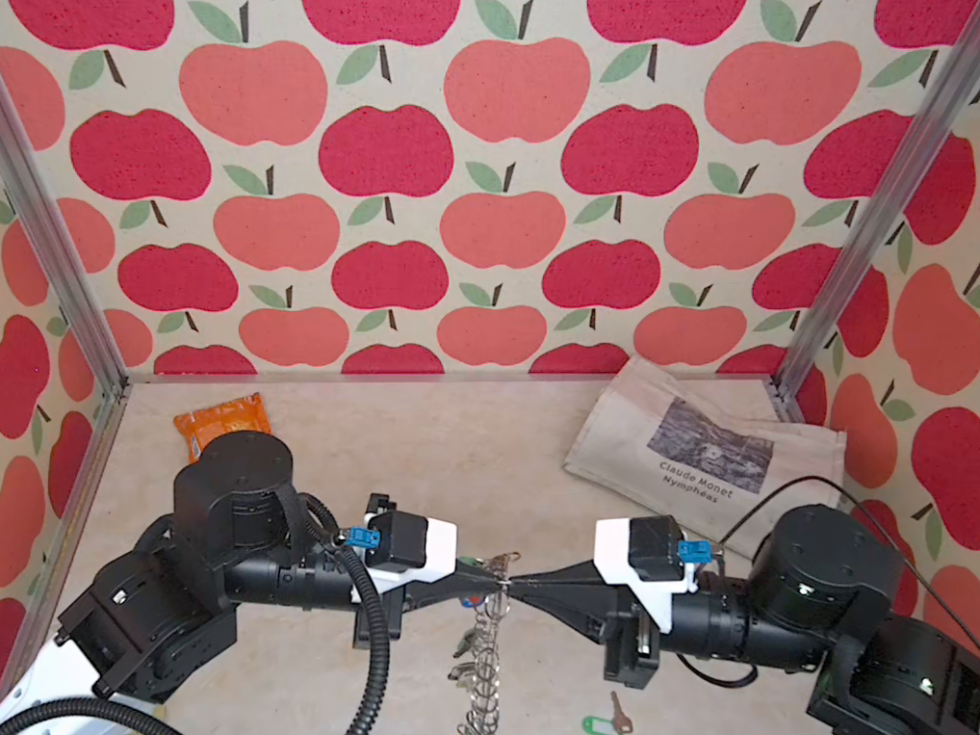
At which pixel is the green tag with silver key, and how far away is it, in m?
(613, 728), 0.850 m
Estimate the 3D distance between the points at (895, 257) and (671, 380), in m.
0.35
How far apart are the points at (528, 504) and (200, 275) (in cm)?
63.4
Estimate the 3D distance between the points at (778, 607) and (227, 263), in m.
0.94
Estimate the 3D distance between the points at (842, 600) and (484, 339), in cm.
87.8
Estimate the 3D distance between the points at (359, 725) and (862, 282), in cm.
109.6
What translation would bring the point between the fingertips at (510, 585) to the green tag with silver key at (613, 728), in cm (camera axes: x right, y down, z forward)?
17.1, 24.0, 33.6
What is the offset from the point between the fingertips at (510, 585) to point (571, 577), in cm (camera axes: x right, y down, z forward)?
3.8, -1.0, -2.6
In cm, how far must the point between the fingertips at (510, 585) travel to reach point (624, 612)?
8.5
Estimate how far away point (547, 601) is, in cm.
51.3
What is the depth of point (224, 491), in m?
0.41
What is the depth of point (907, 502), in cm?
95.8
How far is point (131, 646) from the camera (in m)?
0.42
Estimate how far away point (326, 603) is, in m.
0.48
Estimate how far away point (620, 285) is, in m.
1.14
